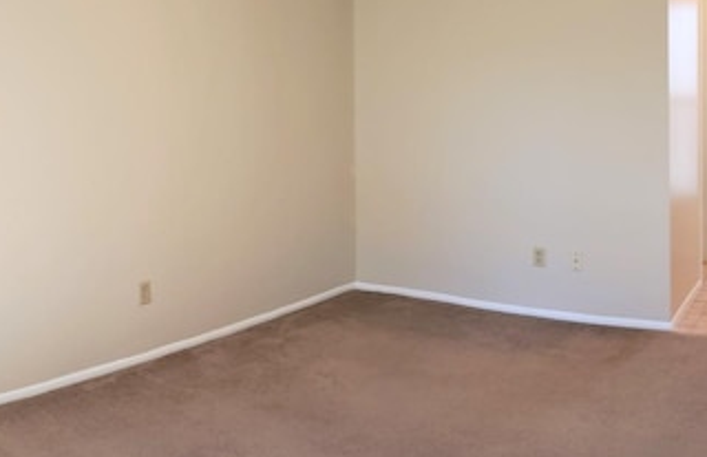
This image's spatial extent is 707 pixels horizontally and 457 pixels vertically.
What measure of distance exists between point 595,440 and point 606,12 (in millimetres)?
2470

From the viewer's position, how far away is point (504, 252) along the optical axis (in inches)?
211

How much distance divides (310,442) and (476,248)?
234 cm

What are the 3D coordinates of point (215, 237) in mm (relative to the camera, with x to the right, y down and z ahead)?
(-725, 45, 4739)

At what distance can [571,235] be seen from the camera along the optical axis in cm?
513

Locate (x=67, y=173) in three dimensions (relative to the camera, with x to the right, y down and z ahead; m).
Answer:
(-1.27, -0.25, 3.98)

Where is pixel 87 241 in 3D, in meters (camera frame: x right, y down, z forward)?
(-1.21, 0.06, 4.09)

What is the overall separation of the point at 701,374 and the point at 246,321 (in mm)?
2295

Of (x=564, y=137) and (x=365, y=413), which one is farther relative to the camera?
(x=564, y=137)

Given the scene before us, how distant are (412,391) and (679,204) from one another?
85.5 inches

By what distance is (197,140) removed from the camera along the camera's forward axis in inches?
181

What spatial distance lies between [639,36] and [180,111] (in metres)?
2.42

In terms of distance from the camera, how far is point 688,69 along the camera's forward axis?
5.41 metres

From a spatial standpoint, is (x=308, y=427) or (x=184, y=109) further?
(x=184, y=109)

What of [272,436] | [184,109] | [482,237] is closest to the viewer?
[272,436]

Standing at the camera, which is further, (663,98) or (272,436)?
(663,98)

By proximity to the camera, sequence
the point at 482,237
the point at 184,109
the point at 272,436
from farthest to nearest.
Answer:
the point at 482,237 → the point at 184,109 → the point at 272,436

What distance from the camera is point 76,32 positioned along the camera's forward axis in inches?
156

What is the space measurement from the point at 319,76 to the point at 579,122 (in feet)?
5.04

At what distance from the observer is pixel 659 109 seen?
4.82 m

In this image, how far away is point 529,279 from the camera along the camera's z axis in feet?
17.4

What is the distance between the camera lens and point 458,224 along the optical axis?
18.0 feet

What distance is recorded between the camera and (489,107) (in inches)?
208
